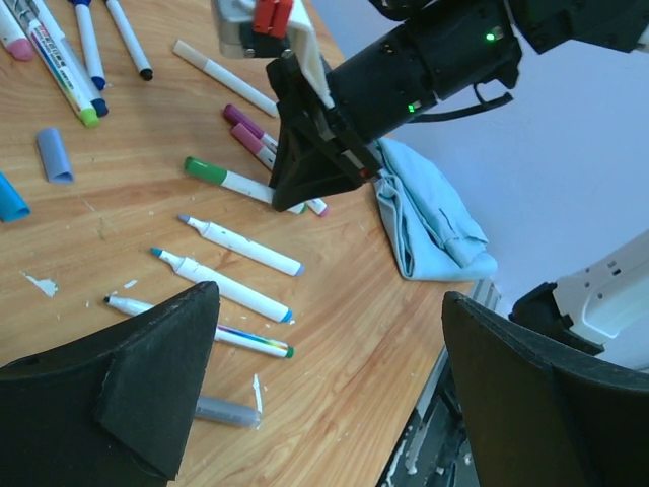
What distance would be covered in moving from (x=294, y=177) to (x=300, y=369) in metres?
0.145

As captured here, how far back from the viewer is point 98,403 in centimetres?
7.4

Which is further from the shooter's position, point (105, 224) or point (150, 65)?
point (150, 65)

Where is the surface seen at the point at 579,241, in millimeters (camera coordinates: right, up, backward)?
(437, 9, -689)

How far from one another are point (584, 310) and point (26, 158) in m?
0.467

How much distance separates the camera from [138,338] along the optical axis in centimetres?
9.1

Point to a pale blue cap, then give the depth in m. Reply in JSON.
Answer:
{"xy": [56, 154], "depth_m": 0.218}

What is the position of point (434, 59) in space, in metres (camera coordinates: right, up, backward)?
(0.063, 0.113, -0.238)

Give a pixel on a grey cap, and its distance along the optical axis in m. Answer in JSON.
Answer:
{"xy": [228, 411], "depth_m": 0.225}

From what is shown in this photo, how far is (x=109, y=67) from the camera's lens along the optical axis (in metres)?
0.289

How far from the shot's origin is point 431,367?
1.451ft

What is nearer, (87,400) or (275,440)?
(87,400)

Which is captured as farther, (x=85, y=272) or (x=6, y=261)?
(x=85, y=272)

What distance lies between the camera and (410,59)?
0.791ft

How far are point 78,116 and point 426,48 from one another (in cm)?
22.1

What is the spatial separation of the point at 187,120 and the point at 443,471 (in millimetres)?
390

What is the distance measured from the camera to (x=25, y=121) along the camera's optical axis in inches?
8.79

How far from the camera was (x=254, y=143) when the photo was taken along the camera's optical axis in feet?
1.205

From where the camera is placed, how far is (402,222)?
51.5cm
